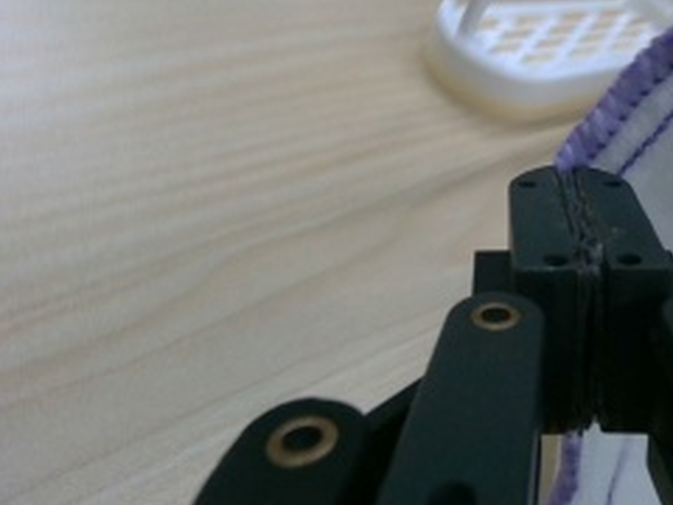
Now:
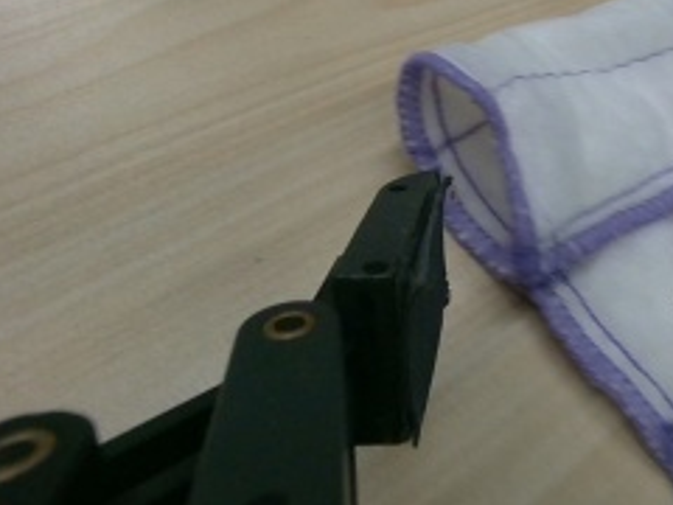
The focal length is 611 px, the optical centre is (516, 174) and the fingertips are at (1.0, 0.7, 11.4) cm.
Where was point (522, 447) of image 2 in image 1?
out of view
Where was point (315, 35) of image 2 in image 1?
[388, 292]
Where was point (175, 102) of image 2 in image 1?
[260, 367]
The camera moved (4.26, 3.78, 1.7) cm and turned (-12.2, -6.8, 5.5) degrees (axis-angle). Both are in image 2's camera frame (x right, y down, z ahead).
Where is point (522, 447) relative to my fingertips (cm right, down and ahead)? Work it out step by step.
Match in image 1: out of view, so can't triangulate
Estimated depth ≈ 12.4 cm
Right of the camera = (x − centre x) × depth / focal length = (522 − 516) × 12.4 / 611 = 0.1 cm
Down from the camera = (y − centre y) × depth / focal length = (447 − 174) × 12.4 / 611 = 5.5 cm
From the fingertips = (right, down, depth) − fingertips = (0.1, 5.5, 12.4) − (1.0, 0.7, 11.4) = (-0.9, 4.8, 1.0) cm
Would the fingertips close on that exact spot? no
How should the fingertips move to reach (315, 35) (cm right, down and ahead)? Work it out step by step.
Match in image 1: (388, 292)
Lens distortion: small
Without the rotation = (388, 292) rotated by (12.2, 6.8, -5.5) degrees = (469, 167)
Shift in x = 469 − 315 = 154 px
Pixels from centre = 469 − 516 = -47 px
Depth = (focal length × move right − pixels from centre × move ahead) / shift = (611 × 4.26 − (-47) × 1.7) / 154 = (2602.86 − (-79.9)) / 154 = 2682.76 / 154 = 17.4 cm
Right of the camera = (x − centre x) × depth / focal length = (315 − 516) × 17.4 / 611 = -5.7 cm
Down from the camera = (y − centre y) × depth / focal length = (35 − 174) × 17.4 / 611 = -4.0 cm
From the fingertips = (right, down, depth) − fingertips = (-5.7, -4.0, 17.4) − (1.0, 0.7, 11.4) = (-6.7, -4.7, 6.0) cm
Would the fingertips close on that exact spot? no
